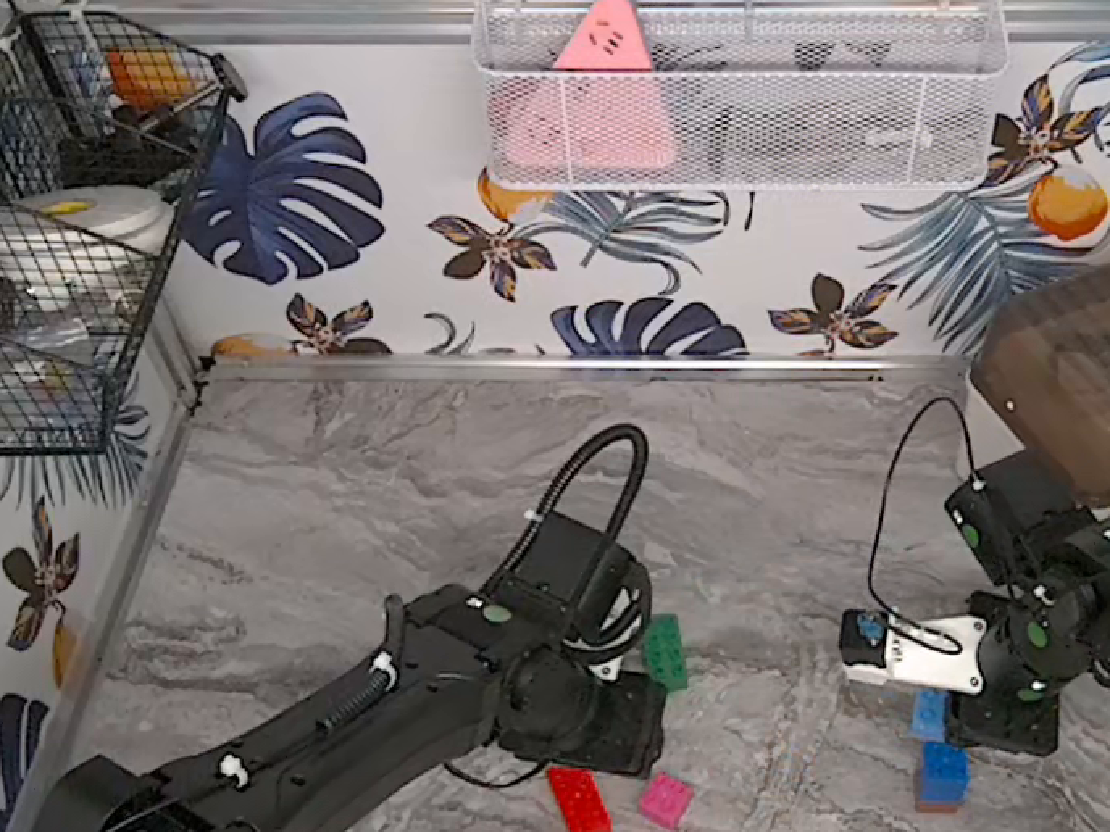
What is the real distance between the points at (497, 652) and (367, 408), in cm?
65.2
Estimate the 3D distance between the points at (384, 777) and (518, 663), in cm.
10.0
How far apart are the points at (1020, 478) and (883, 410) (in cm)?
50.8
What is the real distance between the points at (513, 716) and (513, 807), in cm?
31.7
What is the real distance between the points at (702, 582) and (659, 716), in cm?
27.4
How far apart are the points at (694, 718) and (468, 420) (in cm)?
40.6
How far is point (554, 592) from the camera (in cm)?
70.8
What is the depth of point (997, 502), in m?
0.707
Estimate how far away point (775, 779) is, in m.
0.956
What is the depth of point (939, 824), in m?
0.931
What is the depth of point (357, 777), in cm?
67.9
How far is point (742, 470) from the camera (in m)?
1.163
